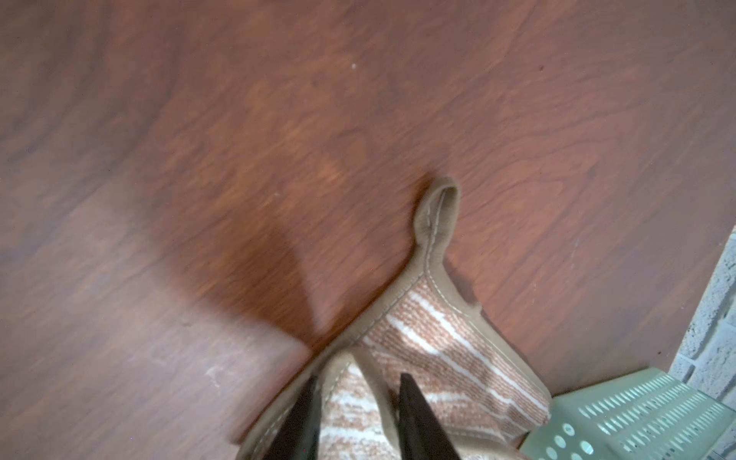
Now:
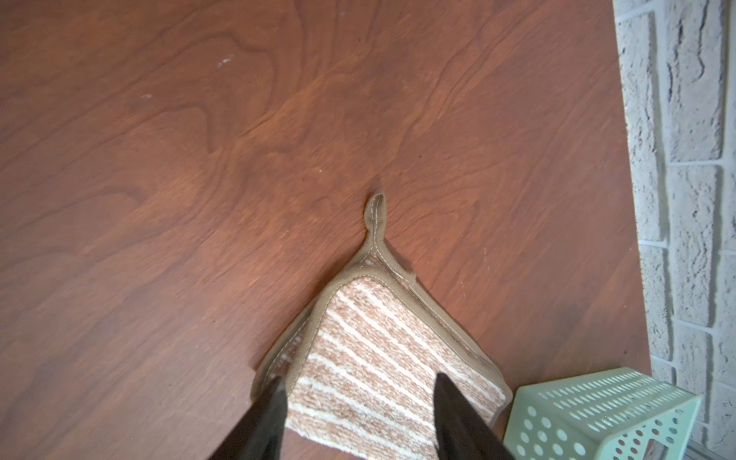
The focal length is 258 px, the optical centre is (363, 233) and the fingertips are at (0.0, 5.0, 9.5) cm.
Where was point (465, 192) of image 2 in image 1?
[584, 148]
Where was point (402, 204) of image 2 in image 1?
[490, 160]
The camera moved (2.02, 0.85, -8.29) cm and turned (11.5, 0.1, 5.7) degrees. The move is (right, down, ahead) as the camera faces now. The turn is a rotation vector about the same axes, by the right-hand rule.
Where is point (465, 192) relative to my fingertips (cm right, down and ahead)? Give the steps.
Match in image 1: (584, 148)
Lens distortion: small
Without the rotation = (584, 148) rotated by (-11.5, -0.1, -5.7) degrees = (565, 183)
Disparity in x = 565 - 465 = 100 px
Pixels from centre = 565 - 363 = 202 px
Depth = (focal length * move right - pixels from centre * move ahead) / disparity = (258 * 2.02 - 202 * (-8.29)) / 100 = (521.16 - (-1674.58)) / 100 = 2195.74 / 100 = 22.0 cm
Right of the camera ≈ 8.7 cm
Down from the camera ≈ -3.3 cm
From the fingertips = (right, down, depth) - fingertips = (8.7, -3.3, 22.0) - (0.0, 5.0, 9.5) = (8.7, -8.3, 12.5) cm
Between the fingers? no
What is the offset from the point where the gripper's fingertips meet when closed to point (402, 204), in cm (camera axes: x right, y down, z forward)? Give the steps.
Match in image 1: (490, 160)
Lens distortion: small
Without the rotation = (490, 160) rotated by (-11.5, -0.1, -5.7) degrees = (479, 202)
Disparity in x = 479 - 402 = 77 px
Pixels from centre = 479 - 363 = 116 px
Depth = (focal length * move right - pixels from centre * move ahead) / disparity = (258 * 2.02 - 116 * (-8.29)) / 77 = (521.16 - (-961.64)) / 77 = 1482.8 / 77 = 19.3 cm
Right of the camera ≈ 2.9 cm
Down from the camera ≈ -2.0 cm
From the fingertips = (right, down, depth) - fingertips = (2.9, -2.0, 19.3) - (0.0, 5.0, 9.5) = (2.9, -7.0, 9.8) cm
Between the fingers? no
